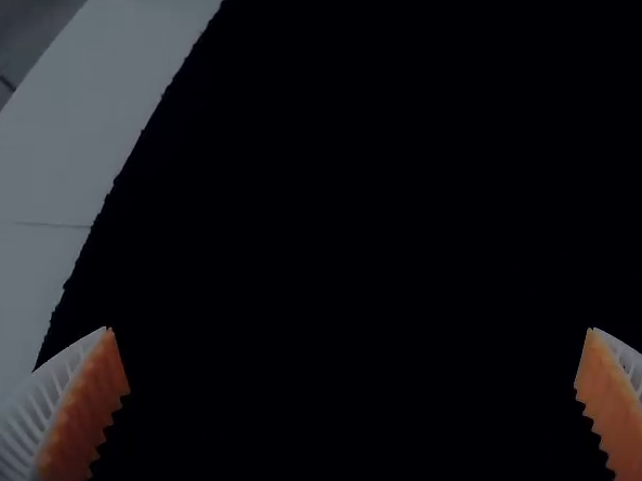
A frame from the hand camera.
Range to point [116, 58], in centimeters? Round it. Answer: 46 cm.
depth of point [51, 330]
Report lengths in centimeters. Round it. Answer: 28 cm.
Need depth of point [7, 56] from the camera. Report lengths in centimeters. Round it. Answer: 217 cm.
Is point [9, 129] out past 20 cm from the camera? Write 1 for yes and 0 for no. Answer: 1
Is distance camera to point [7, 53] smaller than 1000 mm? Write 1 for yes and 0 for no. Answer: 0
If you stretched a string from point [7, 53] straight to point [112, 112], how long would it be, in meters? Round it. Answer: 2.33 m.
